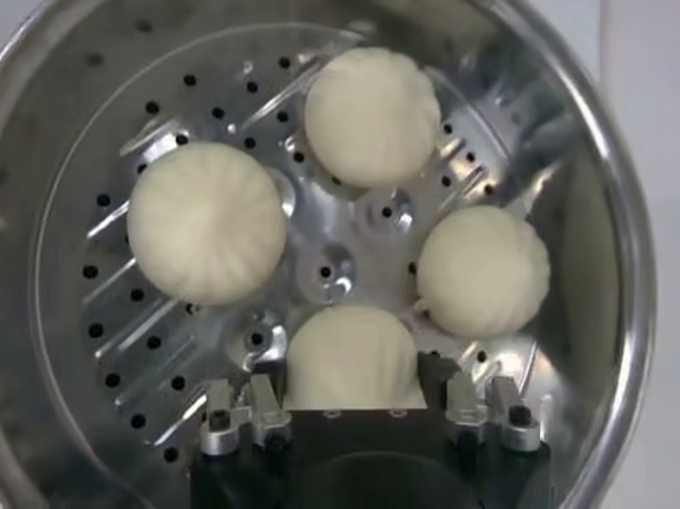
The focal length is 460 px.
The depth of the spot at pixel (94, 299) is 21.6 cm.
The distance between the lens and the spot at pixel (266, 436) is 14.8 cm.
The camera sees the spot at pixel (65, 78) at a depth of 18.5 cm.
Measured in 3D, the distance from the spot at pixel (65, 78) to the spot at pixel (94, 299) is 9.9 cm.
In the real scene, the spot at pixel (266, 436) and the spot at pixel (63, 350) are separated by 11.9 cm, point to point.
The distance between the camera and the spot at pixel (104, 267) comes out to 22.0 cm.
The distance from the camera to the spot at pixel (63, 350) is 20.5 cm.
